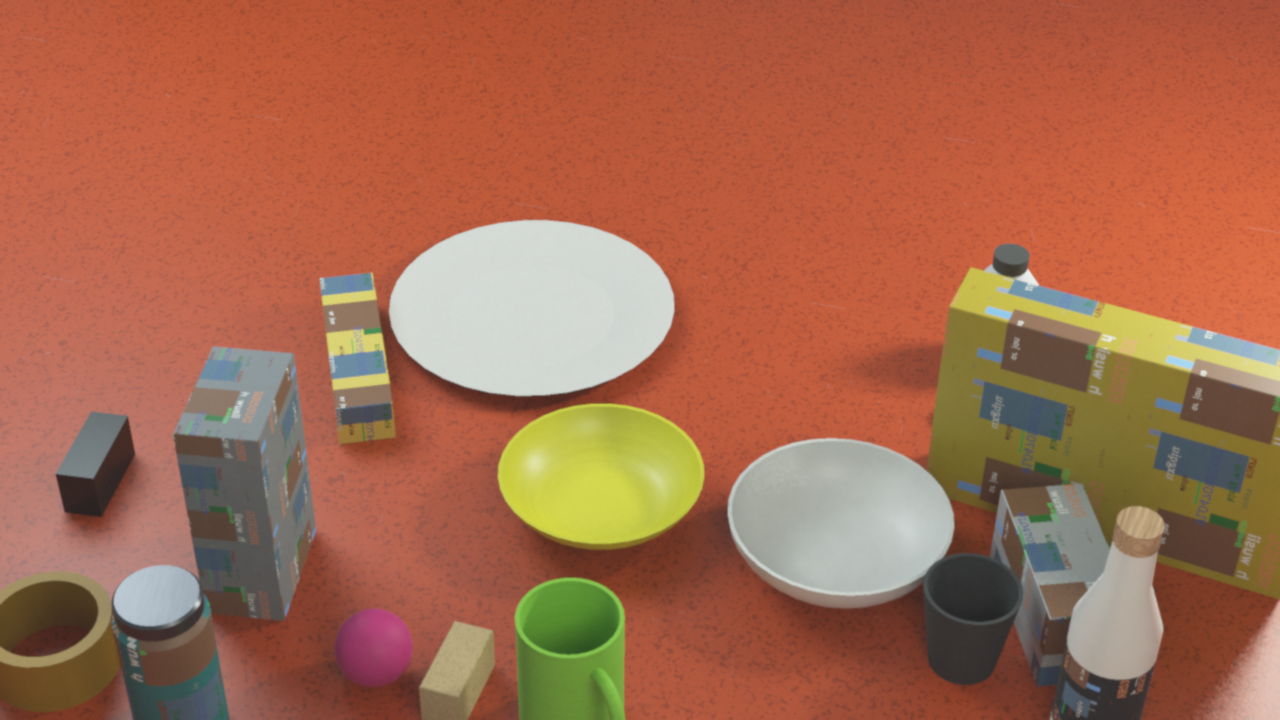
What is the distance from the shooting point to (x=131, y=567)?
1581 millimetres

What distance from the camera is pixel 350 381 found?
1.696 m

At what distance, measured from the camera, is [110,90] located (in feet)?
6.941

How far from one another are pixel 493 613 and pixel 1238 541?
0.572 metres

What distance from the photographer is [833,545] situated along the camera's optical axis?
5.254 ft

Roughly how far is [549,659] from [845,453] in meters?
0.371

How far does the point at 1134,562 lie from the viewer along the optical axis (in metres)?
1.302

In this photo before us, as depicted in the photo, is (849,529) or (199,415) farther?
(849,529)

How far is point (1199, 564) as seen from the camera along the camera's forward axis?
5.179ft

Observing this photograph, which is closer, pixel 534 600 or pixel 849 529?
pixel 534 600

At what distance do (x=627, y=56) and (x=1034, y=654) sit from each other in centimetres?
92.5

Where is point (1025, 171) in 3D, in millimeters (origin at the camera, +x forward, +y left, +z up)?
(2017, -383, 187)

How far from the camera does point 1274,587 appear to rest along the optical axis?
156.1cm

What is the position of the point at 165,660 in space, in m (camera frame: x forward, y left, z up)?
(1.362, 0.319, -0.202)

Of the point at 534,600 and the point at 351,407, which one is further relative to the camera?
the point at 351,407

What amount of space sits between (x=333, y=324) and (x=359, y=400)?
10.6 centimetres

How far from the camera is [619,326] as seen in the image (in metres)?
1.809
